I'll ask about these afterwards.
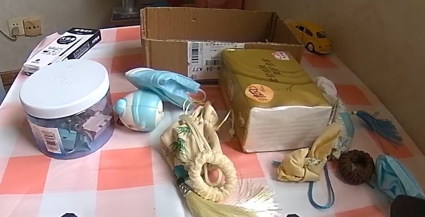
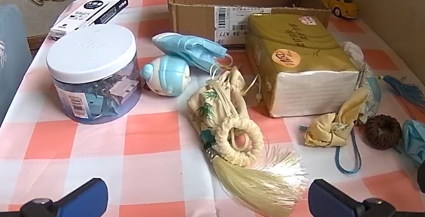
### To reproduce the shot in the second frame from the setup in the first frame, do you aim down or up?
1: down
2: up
1

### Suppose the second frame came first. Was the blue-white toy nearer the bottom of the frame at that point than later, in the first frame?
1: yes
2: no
2

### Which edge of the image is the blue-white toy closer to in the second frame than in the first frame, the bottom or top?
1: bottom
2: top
2

